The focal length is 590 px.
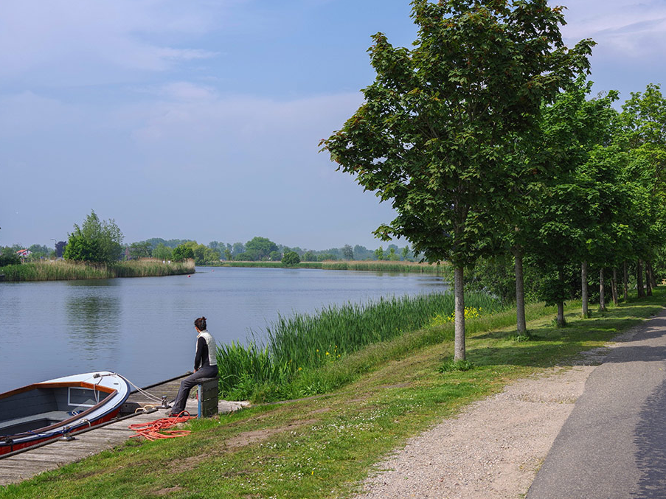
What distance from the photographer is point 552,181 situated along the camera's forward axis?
19073 mm

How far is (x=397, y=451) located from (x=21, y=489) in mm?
5074

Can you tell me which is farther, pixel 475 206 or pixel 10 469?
pixel 475 206

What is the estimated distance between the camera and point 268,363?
1758 cm

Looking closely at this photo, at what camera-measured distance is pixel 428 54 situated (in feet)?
46.9

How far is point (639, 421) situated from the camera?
22.6 ft

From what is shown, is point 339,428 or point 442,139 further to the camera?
point 442,139

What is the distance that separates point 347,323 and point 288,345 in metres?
3.82

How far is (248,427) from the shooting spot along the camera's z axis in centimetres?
1066

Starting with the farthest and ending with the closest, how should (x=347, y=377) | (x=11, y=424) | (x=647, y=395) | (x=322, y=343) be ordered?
1. (x=322, y=343)
2. (x=347, y=377)
3. (x=11, y=424)
4. (x=647, y=395)

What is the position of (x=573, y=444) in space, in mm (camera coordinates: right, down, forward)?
(2925, 2367, 7176)

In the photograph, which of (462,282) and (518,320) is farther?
(518,320)

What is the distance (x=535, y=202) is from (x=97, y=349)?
70.6 ft

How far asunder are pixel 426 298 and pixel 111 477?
25.0m

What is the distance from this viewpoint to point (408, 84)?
14.8m

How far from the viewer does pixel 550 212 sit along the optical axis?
19526 millimetres

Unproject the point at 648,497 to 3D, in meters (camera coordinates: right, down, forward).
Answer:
(2.40, 1.89, 4.49)

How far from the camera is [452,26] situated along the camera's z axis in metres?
14.0

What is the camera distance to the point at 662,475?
14.9 feet

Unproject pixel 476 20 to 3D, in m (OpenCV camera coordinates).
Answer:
(3.27, -5.21, 13.41)

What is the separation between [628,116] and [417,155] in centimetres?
3342

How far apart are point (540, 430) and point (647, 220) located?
2350cm

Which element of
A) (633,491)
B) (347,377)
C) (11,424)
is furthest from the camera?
(347,377)
